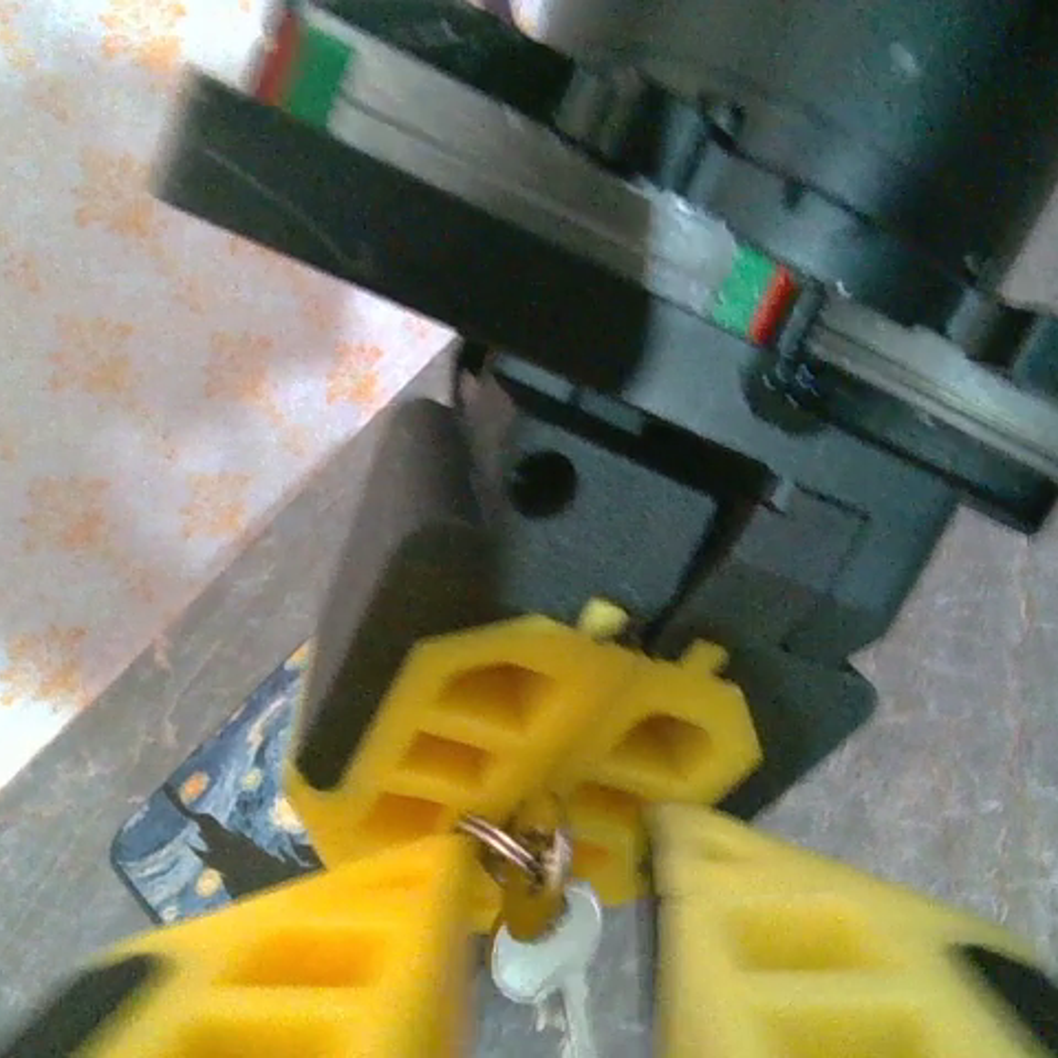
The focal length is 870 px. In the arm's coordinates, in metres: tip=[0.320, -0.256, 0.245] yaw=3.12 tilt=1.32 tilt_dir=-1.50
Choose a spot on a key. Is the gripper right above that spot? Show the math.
Key: pixel (556, 962)
Spot straight below the gripper: (555, 851)
Error right in the image ≈ -0.008 m
Error up in the image ≈ -0.001 m
Image right, in the arm's axes = (cos(yaw), sin(yaw)) = (cos(3.12), sin(3.12)) = (-1.000, 0.022)
Image up, in the arm's axes = (-sin(yaw), cos(yaw)) = (-0.022, -1.000)
Move = error right * image right + error up * image up = -0.008 * (-1.000, 0.022) + (-0.001) * (-0.022, -1.000) = (0.008, 0.001) m
Goal = tip + move = (0.320, -0.256) + (0.008, 0.001) = (0.328, -0.255) m
Distance to move = sqrt(0.008^2 + 0.001^2) = 0.008 m
Lined up (within 0.02 m)? 0.008 < 0.02, so yes
